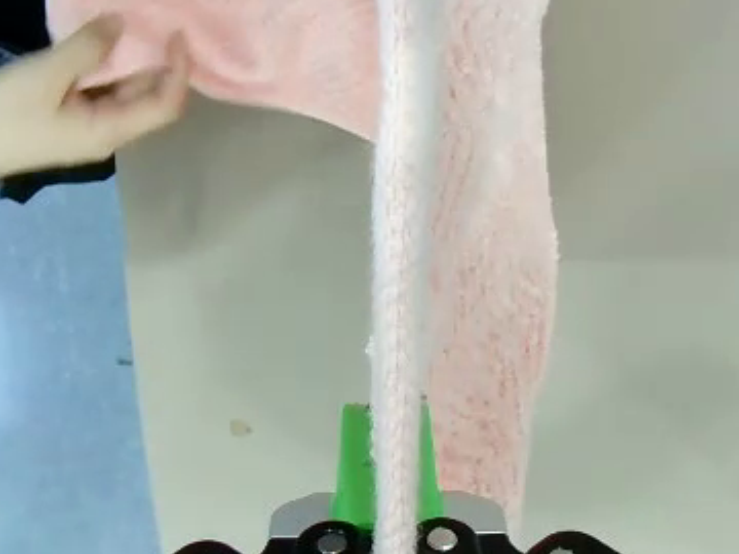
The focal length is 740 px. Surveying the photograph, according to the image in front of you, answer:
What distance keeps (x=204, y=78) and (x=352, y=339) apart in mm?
225

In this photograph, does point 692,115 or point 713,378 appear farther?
point 713,378

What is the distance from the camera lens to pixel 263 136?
54.5 cm

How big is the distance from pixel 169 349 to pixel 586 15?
42.5cm

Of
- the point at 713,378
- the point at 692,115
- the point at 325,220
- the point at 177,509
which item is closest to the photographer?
the point at 692,115

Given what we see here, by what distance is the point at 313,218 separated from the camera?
0.549 m

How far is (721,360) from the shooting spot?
18.96 inches

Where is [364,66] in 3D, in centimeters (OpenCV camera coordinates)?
(-0.4, -14.6, 50.5)

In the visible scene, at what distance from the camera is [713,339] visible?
481 mm

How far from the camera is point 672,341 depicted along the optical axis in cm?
49.0

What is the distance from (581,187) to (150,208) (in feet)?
1.114

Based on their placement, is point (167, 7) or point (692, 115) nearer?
point (692, 115)

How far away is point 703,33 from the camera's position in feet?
1.421

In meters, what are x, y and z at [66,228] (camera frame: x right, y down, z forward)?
(-0.739, -0.113, 1.714)

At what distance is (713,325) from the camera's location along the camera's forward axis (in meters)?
0.478

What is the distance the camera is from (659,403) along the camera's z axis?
19.82 inches

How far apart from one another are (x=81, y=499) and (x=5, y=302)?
0.593m

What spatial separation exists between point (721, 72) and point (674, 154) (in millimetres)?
64

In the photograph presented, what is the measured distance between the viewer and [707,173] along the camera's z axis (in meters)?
0.455

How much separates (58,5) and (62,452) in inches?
67.95

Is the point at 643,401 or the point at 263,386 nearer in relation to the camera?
the point at 643,401

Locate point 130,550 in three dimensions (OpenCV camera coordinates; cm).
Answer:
(-67.9, 77.8, 194.4)

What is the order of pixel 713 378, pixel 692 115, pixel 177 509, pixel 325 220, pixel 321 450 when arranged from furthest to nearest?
pixel 177 509 > pixel 321 450 > pixel 325 220 > pixel 713 378 > pixel 692 115
